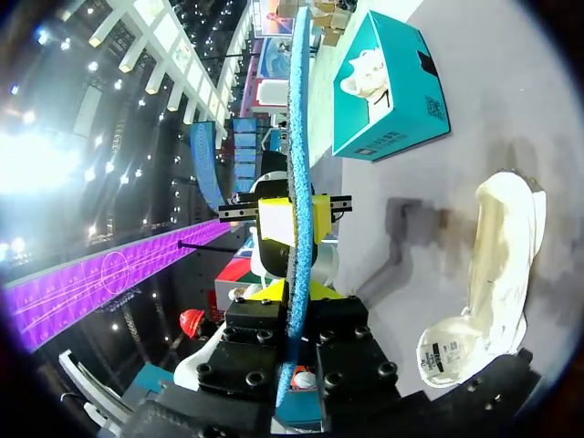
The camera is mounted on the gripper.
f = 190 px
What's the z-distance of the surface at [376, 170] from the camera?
23.0 inches

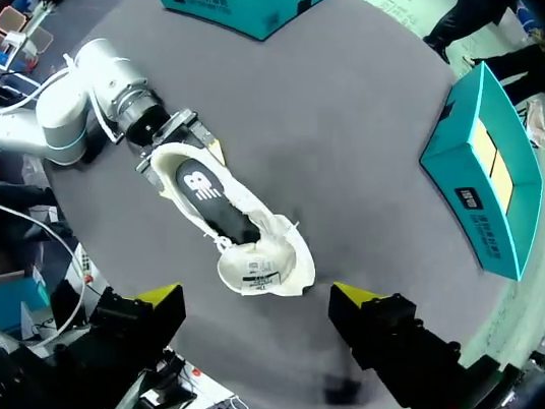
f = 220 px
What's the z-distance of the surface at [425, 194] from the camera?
13.5 inches

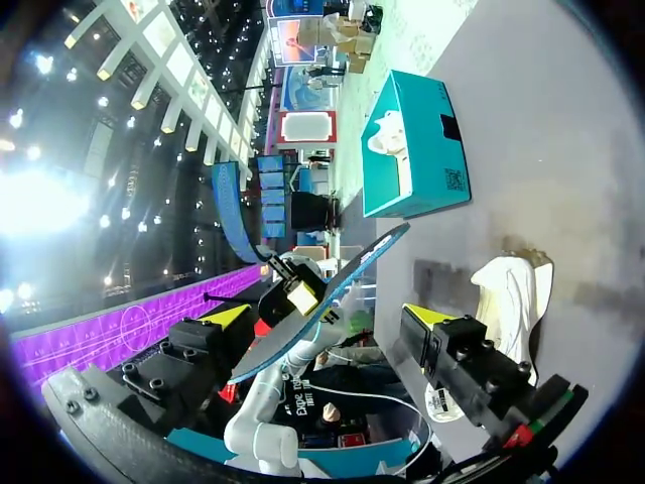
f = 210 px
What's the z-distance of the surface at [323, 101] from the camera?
279.3 inches

